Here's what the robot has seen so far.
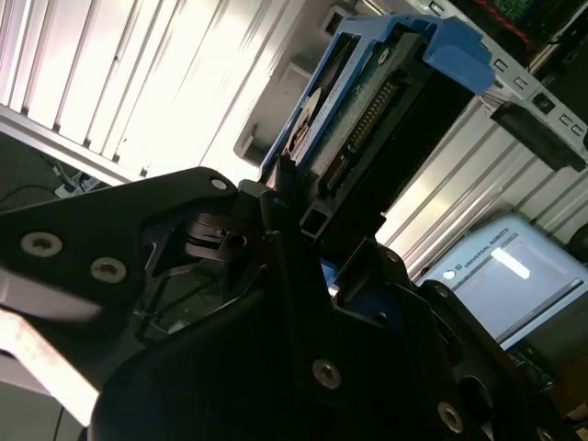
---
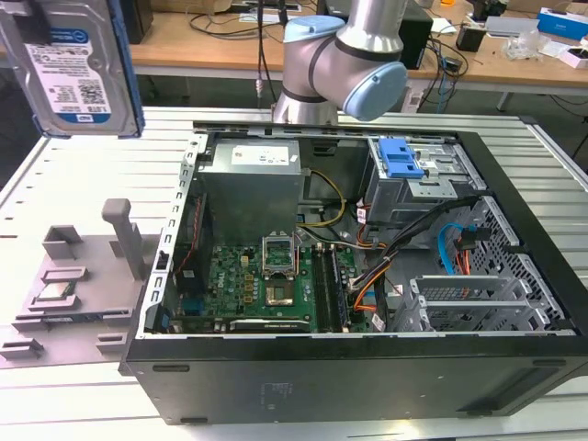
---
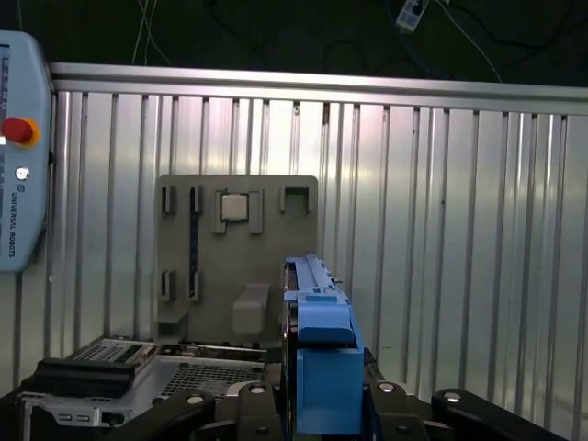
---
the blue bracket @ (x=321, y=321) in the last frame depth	12 centimeters.
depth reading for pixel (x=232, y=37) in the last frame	130 centimeters.
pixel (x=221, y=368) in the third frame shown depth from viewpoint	41 centimeters.
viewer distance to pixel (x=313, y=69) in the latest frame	130 centimeters.
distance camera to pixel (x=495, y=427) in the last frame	10 centimeters.
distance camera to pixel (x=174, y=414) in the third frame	10 centimeters.
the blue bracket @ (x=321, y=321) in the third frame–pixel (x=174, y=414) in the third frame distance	5 centimeters.
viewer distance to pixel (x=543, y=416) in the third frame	49 centimeters.
